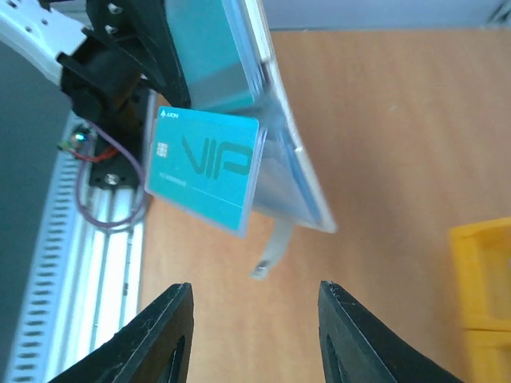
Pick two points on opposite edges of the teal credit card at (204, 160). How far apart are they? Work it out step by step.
Real size ≈ 5.5 cm
Edges: (194, 214), (214, 113)
Size in the image = √((214 − 194)² + (214 − 113)²) = 103 px
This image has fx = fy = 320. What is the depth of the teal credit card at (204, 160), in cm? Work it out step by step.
Depth = focal length × real size ÷ size in the image = 320 × 5.5 ÷ 103 = 17.1 cm
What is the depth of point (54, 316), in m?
0.361
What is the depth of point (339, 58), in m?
0.577
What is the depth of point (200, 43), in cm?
15.5
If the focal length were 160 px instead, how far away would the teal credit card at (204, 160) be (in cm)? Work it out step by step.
Depth = focal length × real size ÷ size in the image = 160 × 5.5 ÷ 103 = 8.5 cm
